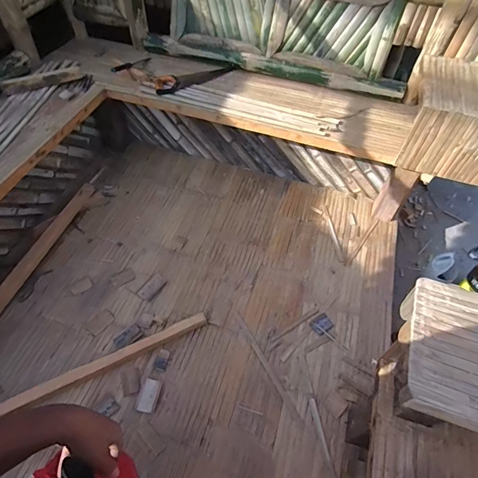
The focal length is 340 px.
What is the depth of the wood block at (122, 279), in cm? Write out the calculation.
Edges: (111, 283), (133, 271)
Physical size ~ 12.4 cm
Size in pixels = sqrt((133 - 111)**2 + (283 - 271)**2) = 25 px
Distance from the camera = focal length * physical size / size in pixels = 340 * 12.4 / 25 = 168.6 cm
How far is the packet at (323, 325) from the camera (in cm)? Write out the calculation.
Edges: (313, 331), (329, 318)
Physical size ~ 9.1 cm
Size in pixels = sqrt((329 - 313)**2 + (331 - 318)**2) = 21 px
Distance from the camera = focal length * physical size / size in pixels = 340 * 9.1 / 21 = 147.3 cm
